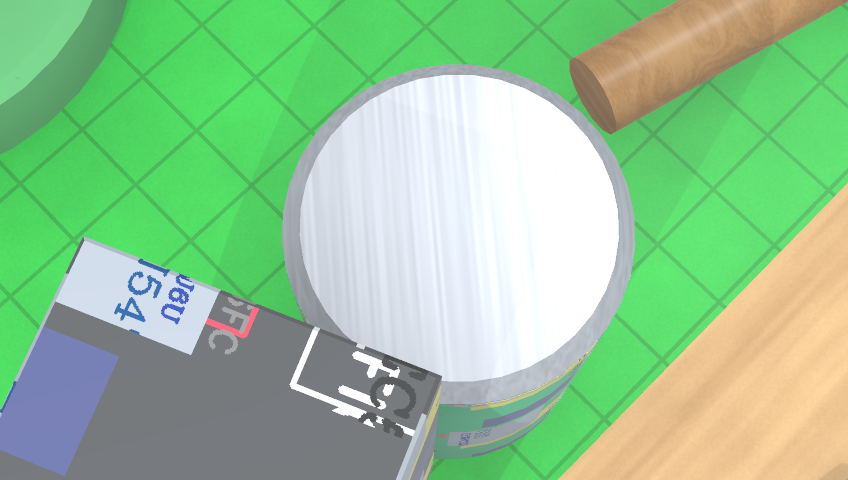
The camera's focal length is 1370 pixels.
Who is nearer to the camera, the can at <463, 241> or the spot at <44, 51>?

the can at <463, 241>

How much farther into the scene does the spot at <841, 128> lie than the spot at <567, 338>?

approximately 5.1 inches

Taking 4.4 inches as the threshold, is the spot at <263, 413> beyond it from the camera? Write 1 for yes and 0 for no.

1

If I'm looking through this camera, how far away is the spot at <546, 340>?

approximately 10.9 inches

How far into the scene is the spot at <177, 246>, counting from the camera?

approximately 15.6 inches

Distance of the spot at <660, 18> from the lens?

approximately 15.3 inches

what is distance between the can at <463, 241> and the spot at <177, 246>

approximately 5.4 inches

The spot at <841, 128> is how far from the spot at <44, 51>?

approximately 9.1 inches

